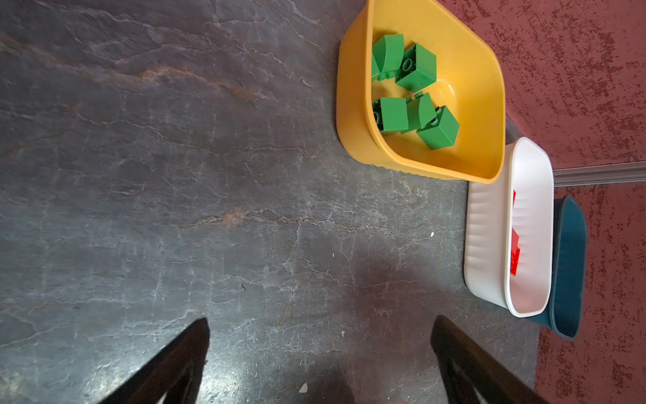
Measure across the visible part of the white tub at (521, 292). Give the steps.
Real span ≈ 21.1 cm
Edges: (506, 307), (512, 144)
Span in pixels = √((512 − 506)² + (307 − 144)²) = 163 px
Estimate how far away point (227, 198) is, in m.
0.19
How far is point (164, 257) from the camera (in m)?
0.17
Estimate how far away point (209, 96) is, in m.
0.18
